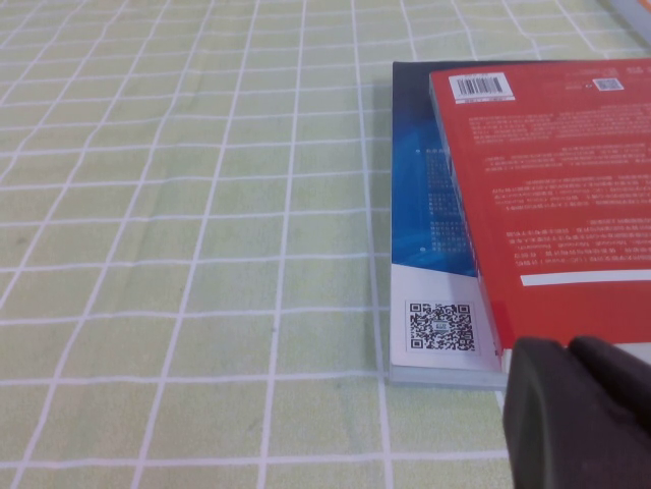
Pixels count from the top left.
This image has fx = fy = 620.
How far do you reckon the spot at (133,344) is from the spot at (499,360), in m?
0.174
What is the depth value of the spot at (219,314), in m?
0.314
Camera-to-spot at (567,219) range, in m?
0.299
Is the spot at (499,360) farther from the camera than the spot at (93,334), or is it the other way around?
spot at (93,334)
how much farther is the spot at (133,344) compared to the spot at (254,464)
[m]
0.057
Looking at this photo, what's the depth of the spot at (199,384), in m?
0.282
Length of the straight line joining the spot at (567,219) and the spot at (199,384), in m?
0.189
